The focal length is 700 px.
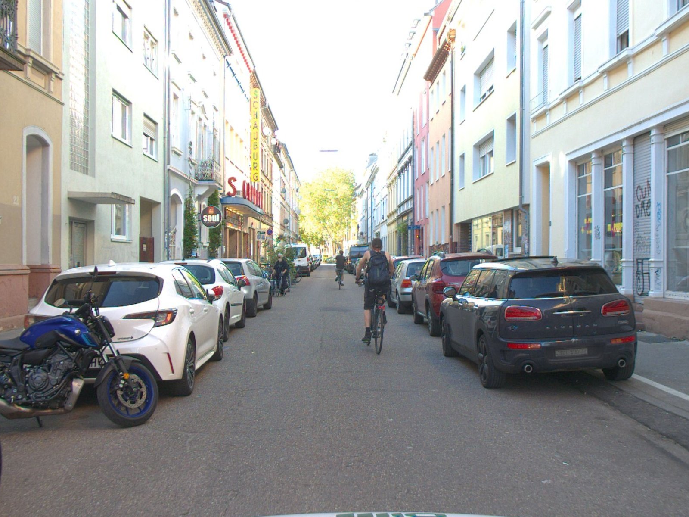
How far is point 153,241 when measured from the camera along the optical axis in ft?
81.3

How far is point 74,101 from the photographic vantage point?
1681 cm

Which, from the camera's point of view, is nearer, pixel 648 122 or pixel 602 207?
pixel 648 122

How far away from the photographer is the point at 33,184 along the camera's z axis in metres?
15.0

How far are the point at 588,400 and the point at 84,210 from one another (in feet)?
43.8

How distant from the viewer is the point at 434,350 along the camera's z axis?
11.6 meters

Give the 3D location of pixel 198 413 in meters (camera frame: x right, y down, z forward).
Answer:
(-1.45, 1.46, 6.92)

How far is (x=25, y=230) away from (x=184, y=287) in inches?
285

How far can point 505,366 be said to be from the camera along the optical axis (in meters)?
7.89

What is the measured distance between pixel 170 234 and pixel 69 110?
10117 millimetres

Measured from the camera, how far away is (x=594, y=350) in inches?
301

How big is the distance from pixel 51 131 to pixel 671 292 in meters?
12.9

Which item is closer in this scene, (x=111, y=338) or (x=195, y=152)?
(x=111, y=338)

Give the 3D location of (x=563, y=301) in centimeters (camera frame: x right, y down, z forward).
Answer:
(245, 46, 776)

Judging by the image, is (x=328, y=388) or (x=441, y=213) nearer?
(x=328, y=388)

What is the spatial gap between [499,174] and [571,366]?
1642 centimetres

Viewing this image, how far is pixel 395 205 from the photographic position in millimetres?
64197

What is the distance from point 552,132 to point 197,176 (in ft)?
57.7

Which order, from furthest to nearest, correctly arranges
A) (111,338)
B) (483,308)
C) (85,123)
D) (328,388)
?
(85,123) → (483,308) → (328,388) → (111,338)

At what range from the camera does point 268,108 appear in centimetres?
6240

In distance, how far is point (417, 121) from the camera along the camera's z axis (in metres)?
46.5

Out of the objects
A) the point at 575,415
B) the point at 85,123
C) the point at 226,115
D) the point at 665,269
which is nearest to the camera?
the point at 575,415

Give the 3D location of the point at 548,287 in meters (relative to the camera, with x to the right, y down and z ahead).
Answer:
(2.33, 0.31, 7.90)
